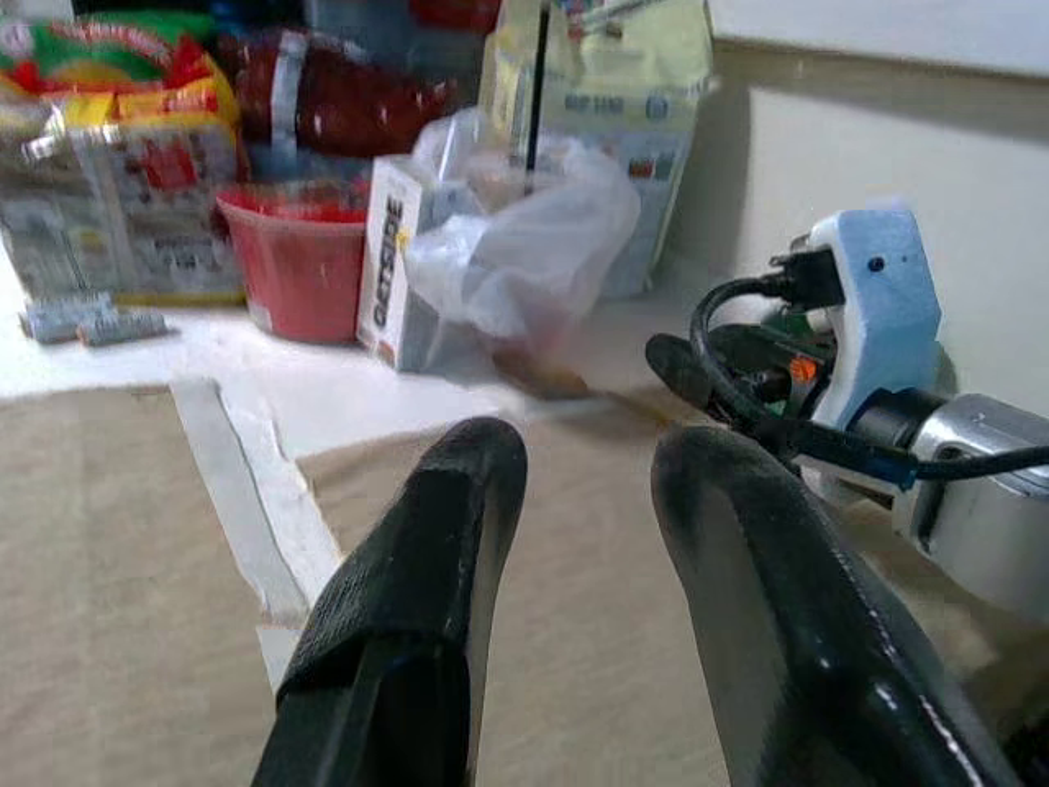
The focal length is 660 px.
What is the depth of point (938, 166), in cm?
39.3
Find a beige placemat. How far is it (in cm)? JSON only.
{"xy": [133, 673], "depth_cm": 21.9}
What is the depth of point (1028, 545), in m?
0.21
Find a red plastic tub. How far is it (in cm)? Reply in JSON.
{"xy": [297, 233], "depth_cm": 40.1}
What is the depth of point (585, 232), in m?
0.38
